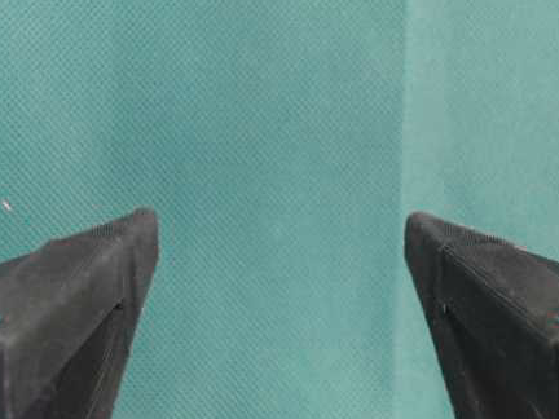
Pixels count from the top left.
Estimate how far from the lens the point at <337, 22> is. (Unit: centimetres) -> 22.2 cm.
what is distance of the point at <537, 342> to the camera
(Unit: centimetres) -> 9.9 cm.
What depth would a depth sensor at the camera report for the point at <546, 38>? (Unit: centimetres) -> 22.9 cm.
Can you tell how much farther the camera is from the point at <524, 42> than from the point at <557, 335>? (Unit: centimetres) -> 13.2 cm.
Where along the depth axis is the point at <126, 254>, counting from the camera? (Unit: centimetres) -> 15.2 cm.
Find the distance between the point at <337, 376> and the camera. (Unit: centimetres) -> 22.6 cm.
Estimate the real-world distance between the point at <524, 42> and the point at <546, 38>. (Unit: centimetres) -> 0.6 cm.
